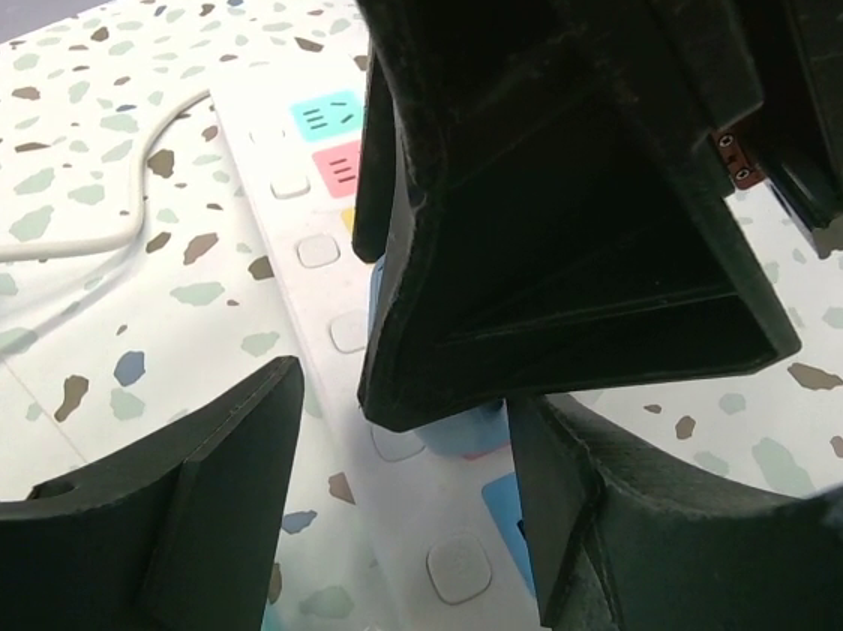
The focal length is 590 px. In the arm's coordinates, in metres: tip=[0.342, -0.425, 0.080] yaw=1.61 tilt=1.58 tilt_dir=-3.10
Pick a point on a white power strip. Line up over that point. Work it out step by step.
White power strip: pixel (441, 514)
Where the gripper would land: (416, 482)
Offset right in the picture: about 0.008 m
Offset up in the picture: about -0.010 m
Picture right, in the arm's axes = (cos(yaw), sin(yaw)) = (cos(1.61), sin(1.61)) = (-0.039, 0.999)
Picture up, in the arm's axes = (-sin(yaw), cos(yaw)) = (-0.999, -0.039)
Move = offset right * picture right + offset up * picture up = 0.008 * (-0.039, 0.999) + (-0.010) * (-0.999, -0.039) = (0.010, 0.008) m
Target = tip + move = (0.342, -0.425) + (0.010, 0.008) = (0.352, -0.417) m
Length of the move = sqrt(0.010^2 + 0.008^2) = 0.013 m
Lined up already (within 0.02 m)? 0.013 < 0.02, so yes
